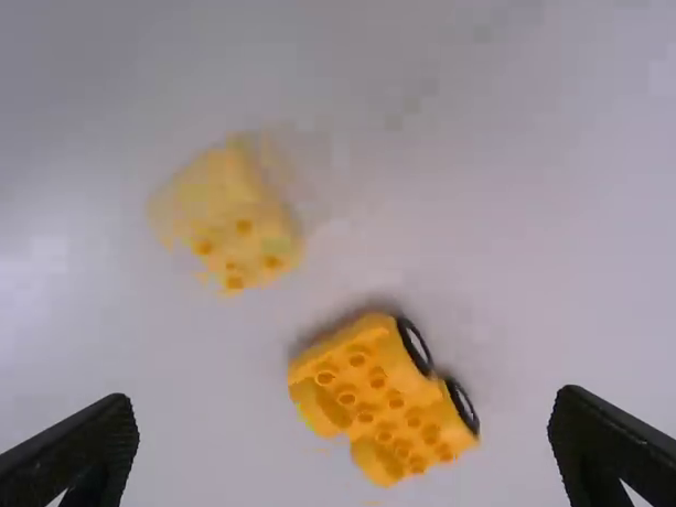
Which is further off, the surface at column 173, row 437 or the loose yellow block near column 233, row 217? The surface at column 173, row 437
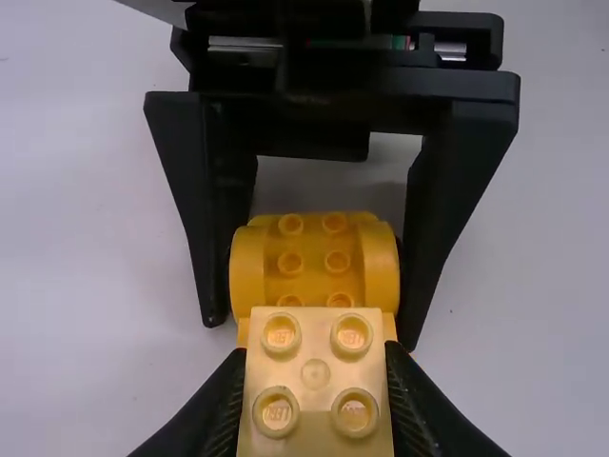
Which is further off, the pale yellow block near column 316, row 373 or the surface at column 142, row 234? The surface at column 142, row 234
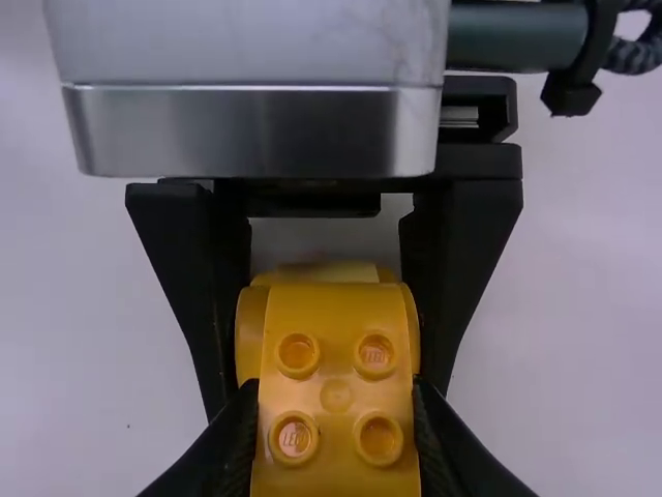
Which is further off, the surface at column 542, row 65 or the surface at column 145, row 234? The surface at column 145, row 234
